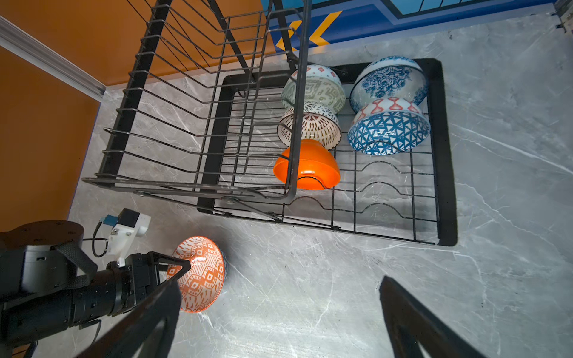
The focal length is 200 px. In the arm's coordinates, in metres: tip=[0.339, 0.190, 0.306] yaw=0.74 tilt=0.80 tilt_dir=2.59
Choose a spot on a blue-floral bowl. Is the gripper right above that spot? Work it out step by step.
Blue-floral bowl: pixel (387, 81)
Where the gripper would land: (321, 251)
Offset right in the image ~ 0.127 m
Offset up in the image ~ 0.250 m
Image right, in the arm's axes = (cos(yaw), sin(yaw)) = (cos(0.74), sin(0.74)) = (0.738, 0.674)
Image up, in the arm's axes = (-sin(yaw), cos(yaw)) = (-0.674, 0.738)
Move = offset right * image right + offset up * image up = 0.127 * (0.738, 0.674) + 0.250 * (-0.674, 0.738) = (-0.075, 0.270) m
New position = tip + move = (0.339, 0.190) + (-0.075, 0.270) = (0.264, 0.460) m
Distance to move = sqrt((-0.075)**2 + 0.270**2) = 0.280 m
Lined up (within 0.02 m)? 0.280 >= 0.02, so no
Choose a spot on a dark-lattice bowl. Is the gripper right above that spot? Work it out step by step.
Dark-lattice bowl: pixel (317, 127)
Where the gripper would land: (321, 251)
Offset right in the image ~ 0.010 m
Offset up in the image ~ 0.186 m
Image right, in the arm's axes = (cos(yaw), sin(yaw)) = (cos(0.74), sin(0.74)) = (0.738, 0.674)
Image up, in the arm's axes = (-sin(yaw), cos(yaw)) = (-0.674, 0.738)
Move = offset right * image right + offset up * image up = 0.010 * (0.738, 0.674) + 0.186 * (-0.674, 0.738) = (-0.118, 0.144) m
New position = tip + move = (0.339, 0.190) + (-0.118, 0.144) = (0.221, 0.334) m
Distance to move = sqrt((-0.118)**2 + 0.144**2) = 0.186 m
Lined up (within 0.02 m)? 0.186 >= 0.02, so no
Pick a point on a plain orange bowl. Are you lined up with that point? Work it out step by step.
Plain orange bowl: pixel (312, 167)
Where the gripper would land: (321, 251)
Offset right in the image ~ 0.000 m
Offset up in the image ~ 0.119 m
Image right, in the arm's axes = (cos(yaw), sin(yaw)) = (cos(0.74), sin(0.74)) = (0.738, 0.674)
Image up, in the arm's axes = (-sin(yaw), cos(yaw)) = (-0.674, 0.738)
Move = offset right * image right + offset up * image up = 0.000 * (0.738, 0.674) + 0.119 * (-0.674, 0.738) = (-0.080, 0.088) m
New position = tip + move = (0.339, 0.190) + (-0.080, 0.088) = (0.259, 0.278) m
Distance to move = sqrt((-0.080)**2 + 0.088**2) = 0.119 m
Lined up (within 0.02 m)? 0.119 >= 0.02, so no
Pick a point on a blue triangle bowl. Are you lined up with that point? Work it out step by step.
Blue triangle bowl: pixel (387, 133)
Where the gripper would land: (321, 251)
Offset right in the image ~ 0.118 m
Offset up in the image ~ 0.169 m
Image right, in the arm's axes = (cos(yaw), sin(yaw)) = (cos(0.74), sin(0.74)) = (0.738, 0.674)
Image up, in the arm's axes = (-sin(yaw), cos(yaw)) = (-0.674, 0.738)
Move = offset right * image right + offset up * image up = 0.118 * (0.738, 0.674) + 0.169 * (-0.674, 0.738) = (-0.027, 0.204) m
New position = tip + move = (0.339, 0.190) + (-0.027, 0.204) = (0.312, 0.394) m
Distance to move = sqrt((-0.027)**2 + 0.204**2) = 0.206 m
Lined up (within 0.02 m)? 0.206 >= 0.02, so no
